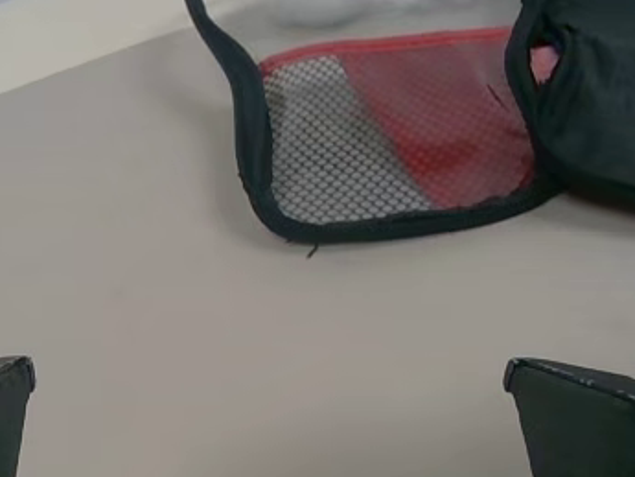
So how far away from us is pixel (540, 446) in this picture? Measure in cm. Return JSON.
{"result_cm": 9.7}
So how far away from us is pixel (376, 113) in this picture? Measure in cm. Return JSON.
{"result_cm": 30.9}
So how far away from us is pixel (519, 65) in this picture? Measure in cm. Return JSON.
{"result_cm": 30.6}
So how far away from us is pixel (542, 59) in this picture? Measure in cm. Return JSON.
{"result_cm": 31.3}
